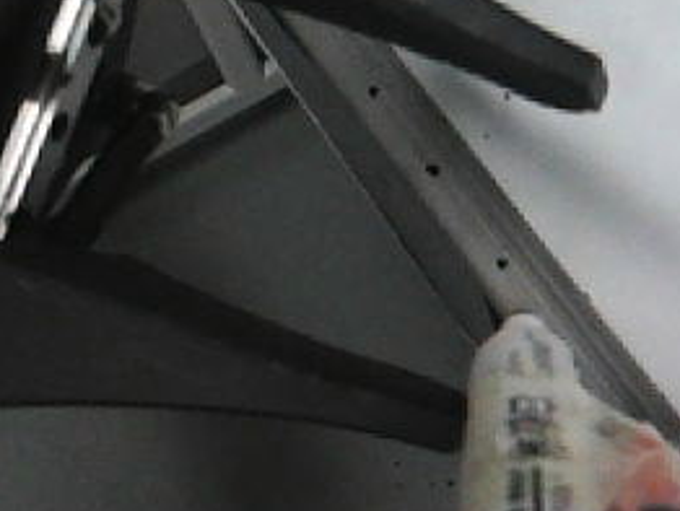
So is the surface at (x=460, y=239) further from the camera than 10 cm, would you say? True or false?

true

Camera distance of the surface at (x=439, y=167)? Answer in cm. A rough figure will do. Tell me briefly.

The depth of the surface at (x=439, y=167) is 32 cm.

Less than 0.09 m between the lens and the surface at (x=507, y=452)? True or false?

false

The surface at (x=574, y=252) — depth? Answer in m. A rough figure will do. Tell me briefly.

Relative to the camera, the surface at (x=574, y=252) sits at a depth of 0.29 m.

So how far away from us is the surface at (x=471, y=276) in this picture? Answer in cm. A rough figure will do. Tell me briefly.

Seen from the camera, the surface at (x=471, y=276) lies at a depth of 30 cm.

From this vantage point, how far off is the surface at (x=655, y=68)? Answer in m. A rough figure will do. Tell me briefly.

Along the camera's viewing axis, the surface at (x=655, y=68) is 0.27 m out.

